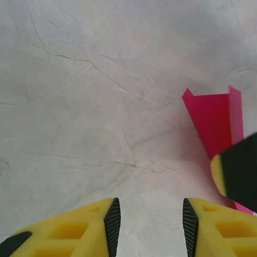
Sideways move to line up with the paper plane at 212,120, please. [millimeters] Answer: right by 81mm
How far is the paper plane at 212,120 in front of your fingers, counting only the direction they point? [millimeters] Answer: 180mm
